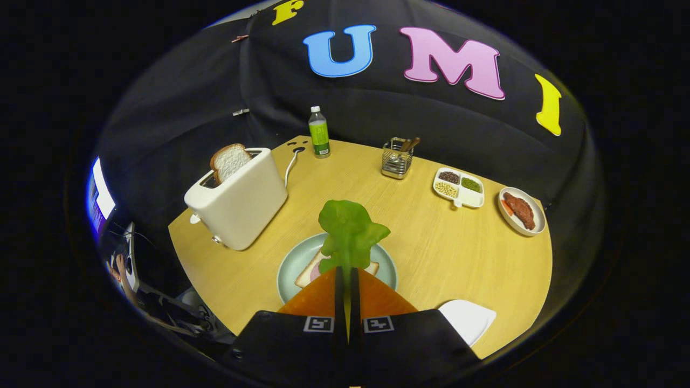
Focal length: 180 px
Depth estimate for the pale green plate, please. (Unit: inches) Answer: 10.7
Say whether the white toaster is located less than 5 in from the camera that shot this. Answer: no
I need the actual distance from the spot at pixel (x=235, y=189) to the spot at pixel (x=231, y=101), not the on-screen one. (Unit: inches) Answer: 36.3
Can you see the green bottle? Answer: yes
